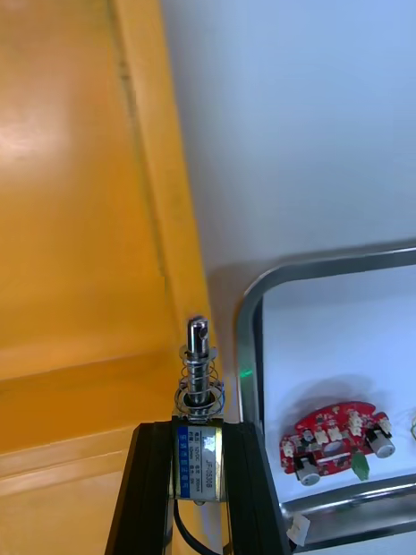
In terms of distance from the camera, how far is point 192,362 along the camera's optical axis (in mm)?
97

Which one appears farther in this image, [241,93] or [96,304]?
[96,304]

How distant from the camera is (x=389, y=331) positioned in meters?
0.273

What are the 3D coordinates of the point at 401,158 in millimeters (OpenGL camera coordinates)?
(127, 78, -231)

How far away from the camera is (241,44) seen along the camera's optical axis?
0.642 ft

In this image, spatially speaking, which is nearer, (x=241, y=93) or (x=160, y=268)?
(x=241, y=93)

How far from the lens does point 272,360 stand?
0.265 meters

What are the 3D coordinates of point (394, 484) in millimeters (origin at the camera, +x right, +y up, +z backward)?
(170, -189, -327)

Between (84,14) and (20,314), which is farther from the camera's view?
(20,314)

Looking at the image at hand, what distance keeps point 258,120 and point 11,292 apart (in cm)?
18.9

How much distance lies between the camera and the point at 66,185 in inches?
8.07

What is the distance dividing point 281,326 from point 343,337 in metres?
0.052

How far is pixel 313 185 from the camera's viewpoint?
0.749ft

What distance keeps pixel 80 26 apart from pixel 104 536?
37.3 centimetres

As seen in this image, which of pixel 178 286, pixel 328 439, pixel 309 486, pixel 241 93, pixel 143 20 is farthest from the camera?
pixel 309 486

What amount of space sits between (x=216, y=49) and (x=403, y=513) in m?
0.392

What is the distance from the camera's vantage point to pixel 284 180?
22.4 centimetres

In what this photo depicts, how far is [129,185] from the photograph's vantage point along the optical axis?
0.691ft

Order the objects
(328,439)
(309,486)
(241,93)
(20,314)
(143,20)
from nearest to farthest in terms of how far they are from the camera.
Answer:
(143,20) < (241,93) < (20,314) < (328,439) < (309,486)

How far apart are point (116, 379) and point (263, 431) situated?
130 mm

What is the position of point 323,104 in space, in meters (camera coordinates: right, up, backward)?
(0.071, 0.106, -0.213)

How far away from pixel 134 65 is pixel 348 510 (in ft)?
1.230

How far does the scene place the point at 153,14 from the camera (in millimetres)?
129
